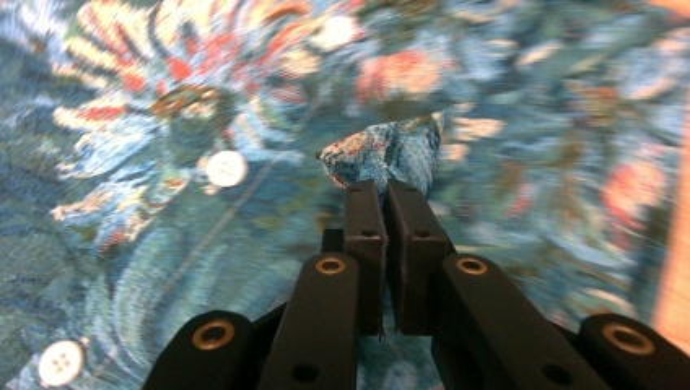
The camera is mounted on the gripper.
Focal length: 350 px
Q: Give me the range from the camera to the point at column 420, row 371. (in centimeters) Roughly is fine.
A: 10 cm from the camera.
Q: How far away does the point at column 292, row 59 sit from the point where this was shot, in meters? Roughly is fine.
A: Somewhere near 0.13 m.
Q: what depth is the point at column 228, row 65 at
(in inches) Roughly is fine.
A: 5 in, roughly.
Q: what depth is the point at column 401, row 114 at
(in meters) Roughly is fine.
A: Roughly 0.13 m from the viewpoint.
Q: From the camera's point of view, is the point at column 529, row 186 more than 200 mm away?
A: nope
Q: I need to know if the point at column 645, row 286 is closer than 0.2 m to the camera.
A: yep
